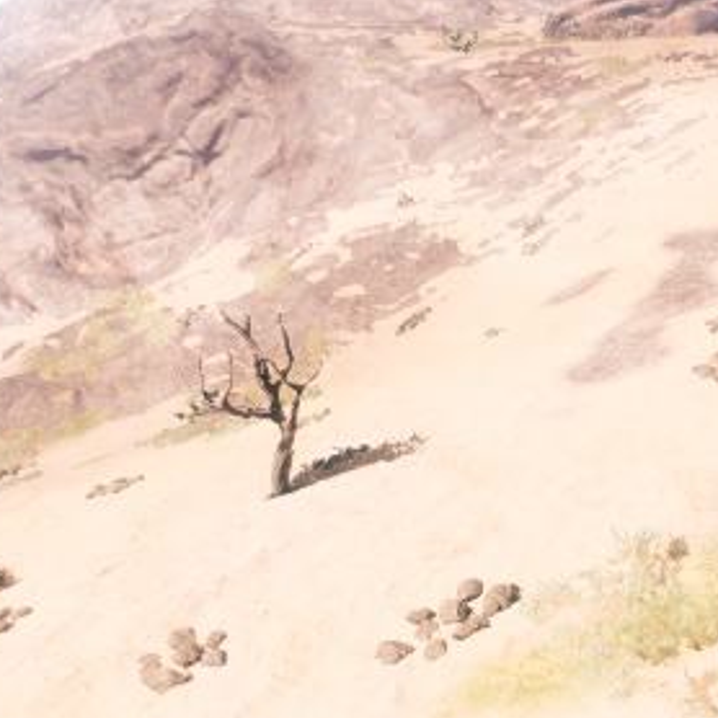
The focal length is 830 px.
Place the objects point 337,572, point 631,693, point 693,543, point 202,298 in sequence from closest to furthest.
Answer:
point 631,693 < point 693,543 < point 337,572 < point 202,298

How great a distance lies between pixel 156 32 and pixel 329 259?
14647 mm

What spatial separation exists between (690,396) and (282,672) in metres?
4.84

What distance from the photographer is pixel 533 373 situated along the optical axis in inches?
416

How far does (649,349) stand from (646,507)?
15.2 ft

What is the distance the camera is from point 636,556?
451 centimetres

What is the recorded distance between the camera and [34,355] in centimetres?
2141

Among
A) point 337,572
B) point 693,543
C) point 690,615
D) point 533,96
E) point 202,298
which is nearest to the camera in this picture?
point 690,615

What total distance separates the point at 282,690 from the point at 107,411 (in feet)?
49.0

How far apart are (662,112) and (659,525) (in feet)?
52.0

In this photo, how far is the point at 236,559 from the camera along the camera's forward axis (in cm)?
742

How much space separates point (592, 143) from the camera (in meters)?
19.0

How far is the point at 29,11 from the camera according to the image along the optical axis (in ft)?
141

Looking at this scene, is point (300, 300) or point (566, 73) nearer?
point (300, 300)

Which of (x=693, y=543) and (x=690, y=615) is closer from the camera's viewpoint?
(x=690, y=615)

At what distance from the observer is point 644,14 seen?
1237 inches

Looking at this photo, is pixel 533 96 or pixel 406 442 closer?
pixel 406 442

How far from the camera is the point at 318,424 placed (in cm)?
1240

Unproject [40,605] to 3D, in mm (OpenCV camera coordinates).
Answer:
(-2838, 2317, 8068)

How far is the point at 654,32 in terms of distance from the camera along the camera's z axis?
30.7m

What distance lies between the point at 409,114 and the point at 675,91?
7620 millimetres

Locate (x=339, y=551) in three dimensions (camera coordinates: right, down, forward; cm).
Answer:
(-14, 157, 670)

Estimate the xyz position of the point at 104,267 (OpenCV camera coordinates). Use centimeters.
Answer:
(-701, -233, 2710)
